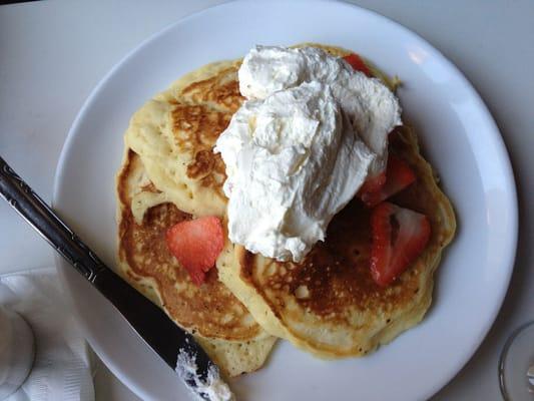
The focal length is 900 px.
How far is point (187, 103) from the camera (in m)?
0.53
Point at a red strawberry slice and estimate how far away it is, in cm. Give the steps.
Position in the image: (396, 241)
Endpoints: (382, 286), (405, 209)
Apparent size = √((405 - 382)² + (286 - 209)²) = 80 px
Physical size ≈ 4.5 cm
Distance from the camera = focal length · physical size / apparent size = 900 · 4.5 / 80 = 50.6 cm
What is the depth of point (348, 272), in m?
0.51
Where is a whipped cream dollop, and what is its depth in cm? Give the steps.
Position in the image: (301, 146)
Endpoints: (258, 251), (335, 58)
Apparent size = √((335 - 258)² + (251 - 58)²) = 208 px
Physical size ≈ 10.4 cm
Distance from the camera = focal length · physical size / apparent size = 900 · 10.4 / 208 = 45.0 cm
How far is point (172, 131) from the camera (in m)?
0.52
